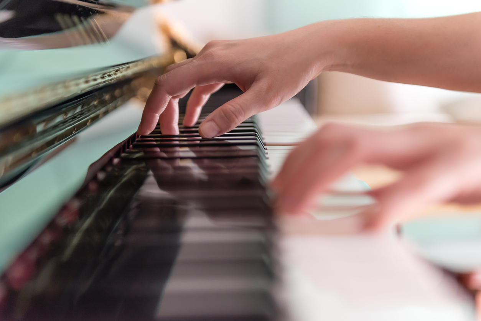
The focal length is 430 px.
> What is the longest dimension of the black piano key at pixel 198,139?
Approximately 3.7 inches
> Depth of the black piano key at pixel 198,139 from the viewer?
Approximately 12.7 inches
